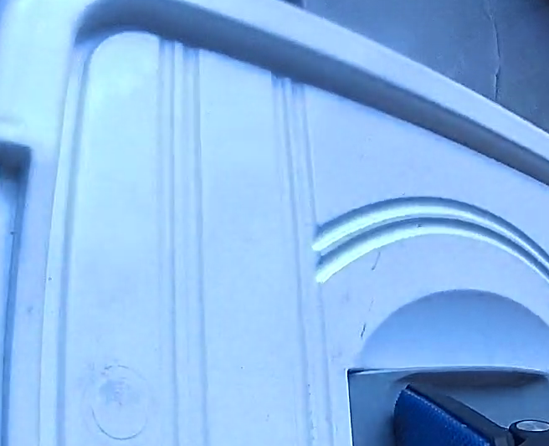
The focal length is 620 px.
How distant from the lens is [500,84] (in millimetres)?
347

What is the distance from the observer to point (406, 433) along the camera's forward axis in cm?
13.1

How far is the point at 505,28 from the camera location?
16.30 inches

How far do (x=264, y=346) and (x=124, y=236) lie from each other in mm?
36

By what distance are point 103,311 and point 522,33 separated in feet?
1.505

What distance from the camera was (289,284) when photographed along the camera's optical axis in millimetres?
130

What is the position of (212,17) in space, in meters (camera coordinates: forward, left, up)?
(0.125, 0.012, 0.043)

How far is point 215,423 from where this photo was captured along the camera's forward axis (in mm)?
112

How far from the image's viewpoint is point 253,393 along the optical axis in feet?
0.390

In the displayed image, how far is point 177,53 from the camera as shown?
0.410ft

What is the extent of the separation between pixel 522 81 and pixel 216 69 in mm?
334

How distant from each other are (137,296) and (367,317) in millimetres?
56

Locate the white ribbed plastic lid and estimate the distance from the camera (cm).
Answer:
[204, 246], 11.9 cm

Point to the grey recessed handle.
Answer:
[463, 388]

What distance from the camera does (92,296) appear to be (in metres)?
0.103

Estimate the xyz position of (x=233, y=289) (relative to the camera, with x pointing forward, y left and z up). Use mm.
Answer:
(122, 8, -13)
